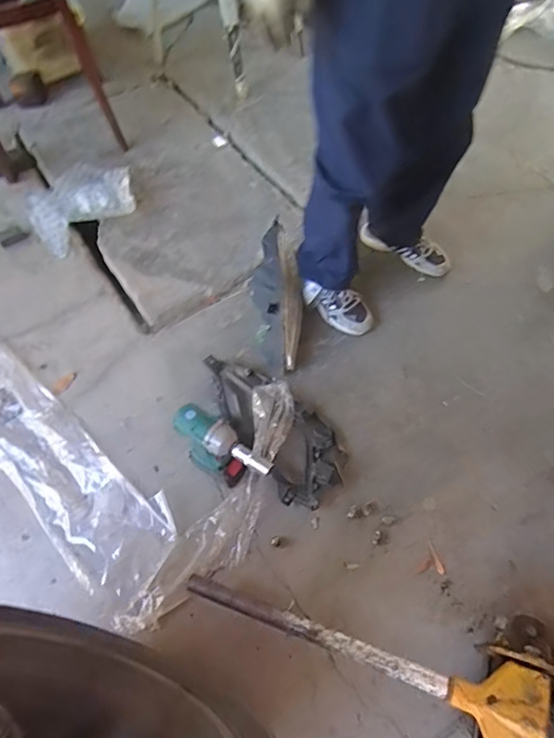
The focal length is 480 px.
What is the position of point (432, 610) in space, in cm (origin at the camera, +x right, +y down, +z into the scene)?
(31.7, 49.1, 97.1)

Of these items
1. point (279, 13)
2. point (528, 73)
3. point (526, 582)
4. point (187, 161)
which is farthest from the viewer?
point (528, 73)

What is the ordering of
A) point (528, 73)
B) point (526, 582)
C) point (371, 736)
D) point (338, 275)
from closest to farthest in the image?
point (371, 736)
point (526, 582)
point (338, 275)
point (528, 73)

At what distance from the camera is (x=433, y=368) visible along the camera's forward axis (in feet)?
3.976

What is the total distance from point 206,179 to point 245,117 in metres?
0.324

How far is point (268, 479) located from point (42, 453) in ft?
1.786

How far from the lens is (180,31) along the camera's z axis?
82.98 inches

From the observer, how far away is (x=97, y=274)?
1432 mm

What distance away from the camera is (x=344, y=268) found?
3.869 feet

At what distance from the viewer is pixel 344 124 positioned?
2.792 ft

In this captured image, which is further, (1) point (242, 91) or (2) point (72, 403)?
(1) point (242, 91)

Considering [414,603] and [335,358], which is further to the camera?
[335,358]

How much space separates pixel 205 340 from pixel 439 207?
2.696 ft

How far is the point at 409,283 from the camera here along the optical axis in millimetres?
1373

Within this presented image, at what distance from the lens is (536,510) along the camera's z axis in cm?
107.3

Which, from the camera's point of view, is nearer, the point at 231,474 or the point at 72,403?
the point at 231,474

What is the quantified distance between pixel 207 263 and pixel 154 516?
0.731 metres

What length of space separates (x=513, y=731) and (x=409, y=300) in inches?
37.85

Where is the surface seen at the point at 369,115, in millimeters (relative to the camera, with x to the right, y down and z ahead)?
(161, -439, 833)

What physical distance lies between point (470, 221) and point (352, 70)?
2.800ft

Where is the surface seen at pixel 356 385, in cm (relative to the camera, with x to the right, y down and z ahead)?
(20.0, 4.2, 121.1)

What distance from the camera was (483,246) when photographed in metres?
1.433

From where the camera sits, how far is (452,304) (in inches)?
52.30
